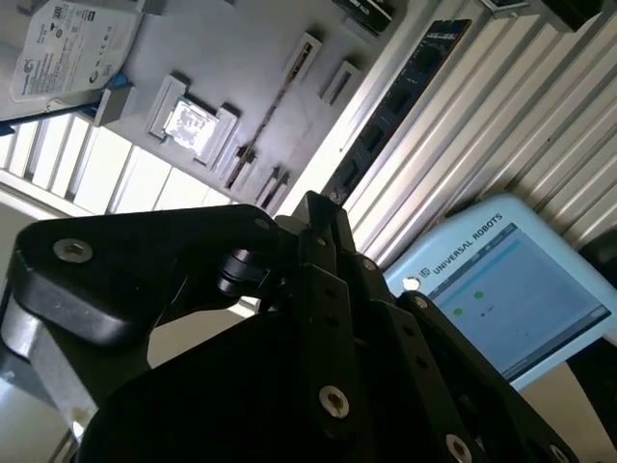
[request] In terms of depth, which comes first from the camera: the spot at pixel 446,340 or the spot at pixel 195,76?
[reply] the spot at pixel 446,340
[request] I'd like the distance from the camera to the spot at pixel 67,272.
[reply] 6.7 centimeters
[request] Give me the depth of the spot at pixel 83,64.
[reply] 25.1 centimeters
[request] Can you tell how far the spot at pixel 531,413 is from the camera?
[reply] 8.5 centimeters
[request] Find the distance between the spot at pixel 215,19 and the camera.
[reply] 29.4 centimeters
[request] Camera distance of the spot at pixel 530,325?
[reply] 39.8 centimeters
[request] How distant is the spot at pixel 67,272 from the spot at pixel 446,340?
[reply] 8.9 centimeters
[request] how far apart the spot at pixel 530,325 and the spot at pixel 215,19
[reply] 41.7 centimeters
